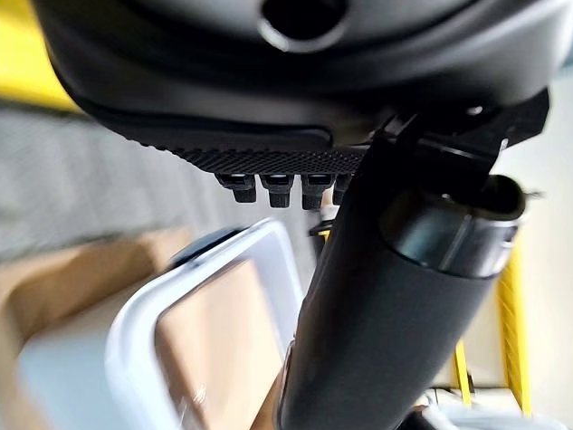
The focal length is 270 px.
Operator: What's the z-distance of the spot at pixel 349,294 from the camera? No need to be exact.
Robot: about 6cm
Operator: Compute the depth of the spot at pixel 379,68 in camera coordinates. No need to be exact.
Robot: about 4cm
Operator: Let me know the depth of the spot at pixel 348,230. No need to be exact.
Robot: about 6cm
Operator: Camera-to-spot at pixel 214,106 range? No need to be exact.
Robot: about 5cm
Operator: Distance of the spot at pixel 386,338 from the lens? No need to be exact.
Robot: about 6cm
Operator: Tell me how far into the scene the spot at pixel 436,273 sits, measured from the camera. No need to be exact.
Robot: about 5cm
